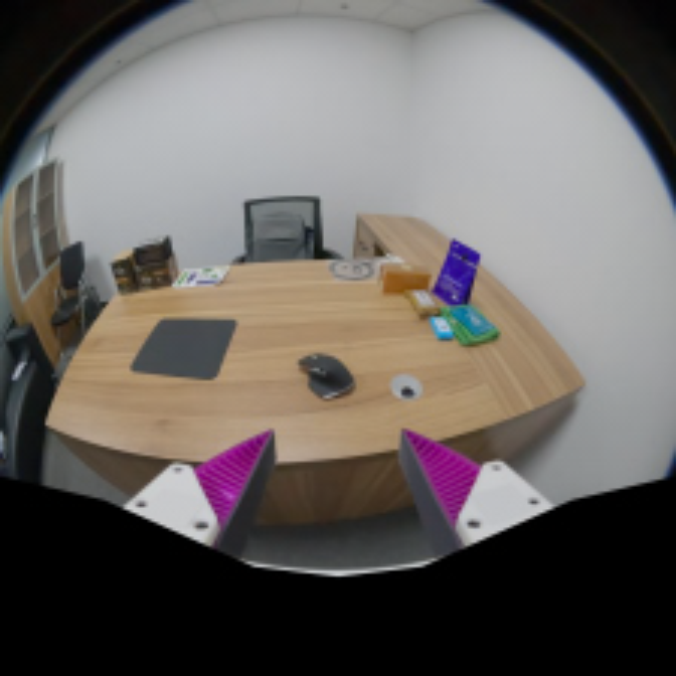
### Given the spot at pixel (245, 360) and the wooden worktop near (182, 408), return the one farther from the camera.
the spot at pixel (245, 360)

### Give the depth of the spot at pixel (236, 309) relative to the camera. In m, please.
0.701 metres

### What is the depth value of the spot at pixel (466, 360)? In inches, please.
23.7 inches

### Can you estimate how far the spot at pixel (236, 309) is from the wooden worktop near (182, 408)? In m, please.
0.342 metres

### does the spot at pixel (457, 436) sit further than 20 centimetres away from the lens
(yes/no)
yes

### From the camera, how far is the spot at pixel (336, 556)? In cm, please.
74.4 centimetres

